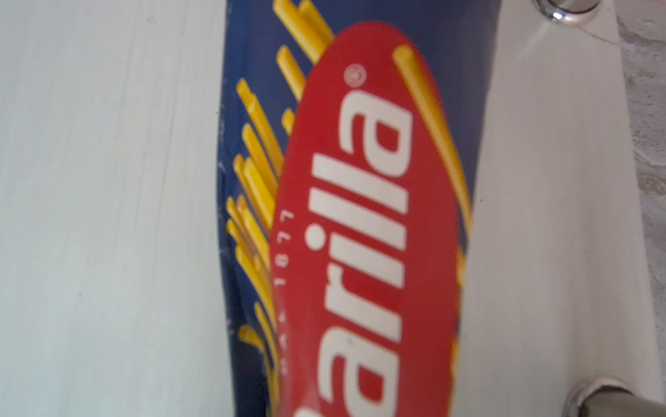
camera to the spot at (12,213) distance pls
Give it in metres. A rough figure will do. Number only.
0.12
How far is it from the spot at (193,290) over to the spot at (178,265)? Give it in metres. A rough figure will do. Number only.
0.01
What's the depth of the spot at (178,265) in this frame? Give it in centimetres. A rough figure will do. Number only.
12
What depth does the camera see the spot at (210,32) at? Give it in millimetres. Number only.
136
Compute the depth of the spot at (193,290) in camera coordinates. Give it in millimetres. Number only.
116
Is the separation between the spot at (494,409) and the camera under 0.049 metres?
No.
